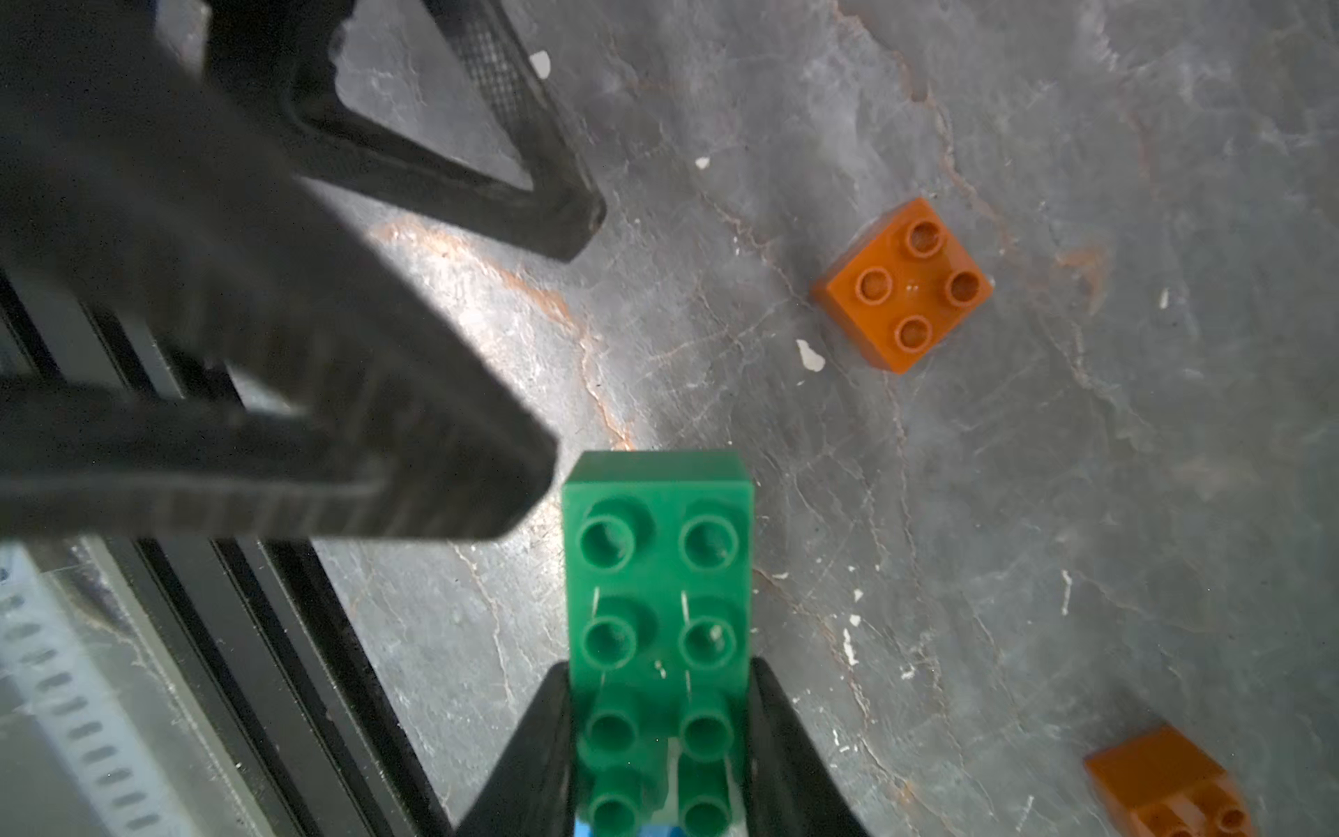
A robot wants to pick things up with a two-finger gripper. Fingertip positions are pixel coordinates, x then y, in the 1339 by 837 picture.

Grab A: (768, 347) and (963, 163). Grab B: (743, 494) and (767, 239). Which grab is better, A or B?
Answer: A

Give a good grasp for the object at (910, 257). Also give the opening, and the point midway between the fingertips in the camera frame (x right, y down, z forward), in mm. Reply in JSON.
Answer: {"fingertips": [[815, 359], [963, 218]], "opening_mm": 54, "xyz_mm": [68, -35, 139]}

